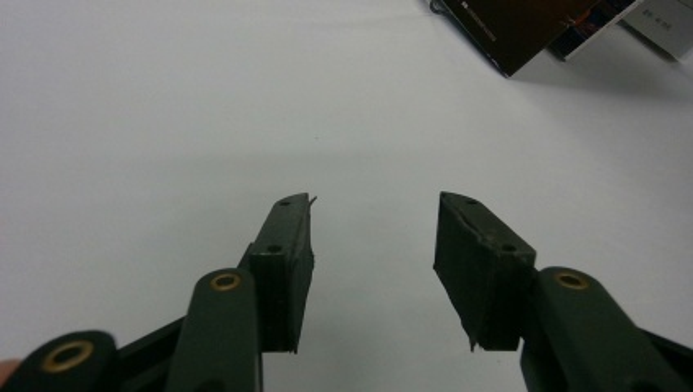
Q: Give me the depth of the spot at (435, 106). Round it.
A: ~20 centimetres
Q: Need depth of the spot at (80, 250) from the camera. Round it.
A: ~12 centimetres
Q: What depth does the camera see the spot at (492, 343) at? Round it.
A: ~7 centimetres
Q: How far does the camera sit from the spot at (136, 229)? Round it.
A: ~13 centimetres
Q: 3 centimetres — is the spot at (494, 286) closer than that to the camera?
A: no
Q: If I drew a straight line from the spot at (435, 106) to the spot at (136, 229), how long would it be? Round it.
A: ~16 centimetres
